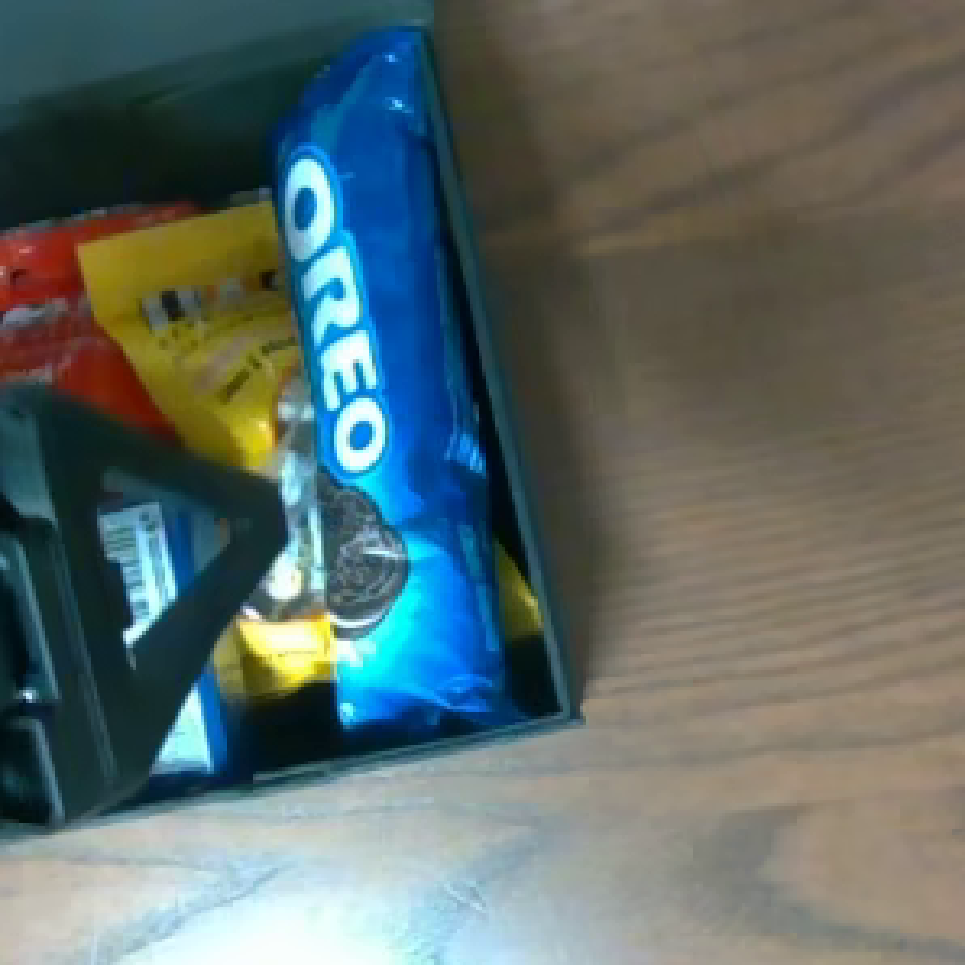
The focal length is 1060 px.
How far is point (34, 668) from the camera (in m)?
0.154
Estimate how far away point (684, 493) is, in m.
0.325
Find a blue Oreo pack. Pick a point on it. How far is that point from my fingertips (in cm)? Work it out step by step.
Where the fingertips would meet: pixel (474, 964), depth ≈ 9.5 cm
Blue Oreo pack: pixel (361, 208), depth ≈ 25.5 cm
Ahead = object depth − fingertip depth = 25.5 − 9.5 = 16.0 cm
Right of the fingertips ≈ -2.8 cm
Down from the fingertips ≈ -12.5 cm
Total distance = √(ahead² + right² + down²) = √(16.0² + (-2.8)² + (-12.5)²) = 20.5 cm
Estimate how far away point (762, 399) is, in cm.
32.6
